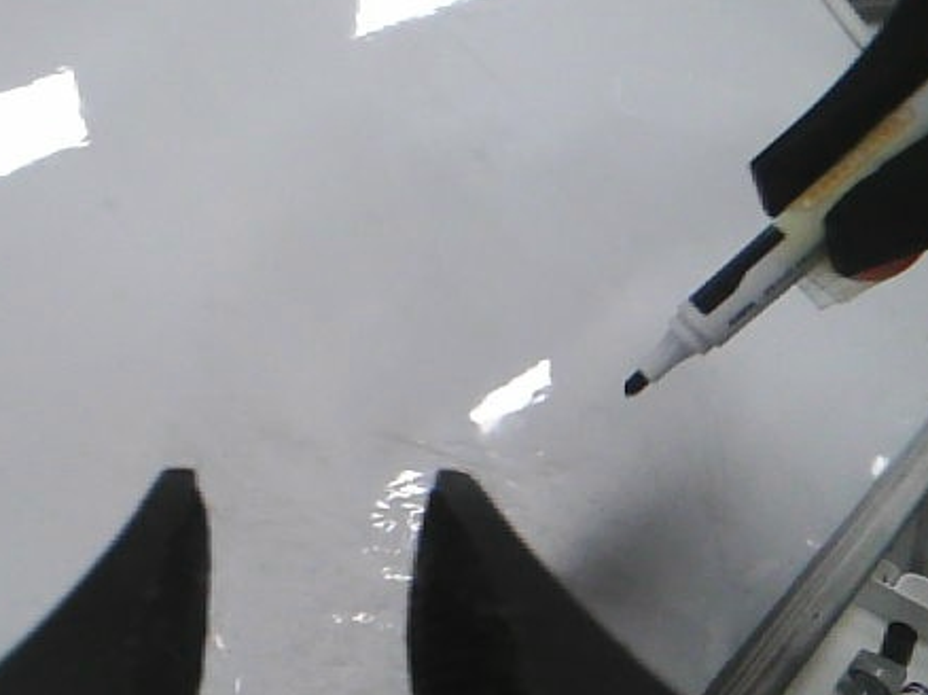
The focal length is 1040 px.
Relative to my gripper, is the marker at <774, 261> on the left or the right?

right

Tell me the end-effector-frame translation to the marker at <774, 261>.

4.8 inches to the right, 1.1 inches down, 6.2 inches forward

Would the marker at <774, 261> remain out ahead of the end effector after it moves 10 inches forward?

no

